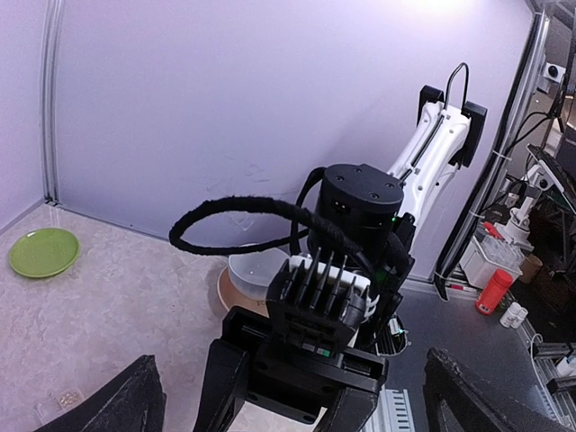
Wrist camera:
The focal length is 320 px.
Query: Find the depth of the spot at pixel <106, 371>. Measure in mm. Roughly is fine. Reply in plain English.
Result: Along the camera's viewing axis, the spot at pixel <106, 371> is 349 mm out.
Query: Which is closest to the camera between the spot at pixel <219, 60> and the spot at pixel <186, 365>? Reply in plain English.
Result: In this photo, of the spot at pixel <219, 60> and the spot at pixel <186, 365>, the one closer to the camera is the spot at pixel <186, 365>.
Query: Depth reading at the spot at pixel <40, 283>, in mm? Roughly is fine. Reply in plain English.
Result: The spot at pixel <40, 283> appears at a camera distance of 430 mm.
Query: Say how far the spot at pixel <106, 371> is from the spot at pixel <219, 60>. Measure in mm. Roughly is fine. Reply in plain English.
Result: As the crow flies, the spot at pixel <106, 371> to the spot at pixel <219, 60> is 555 mm.
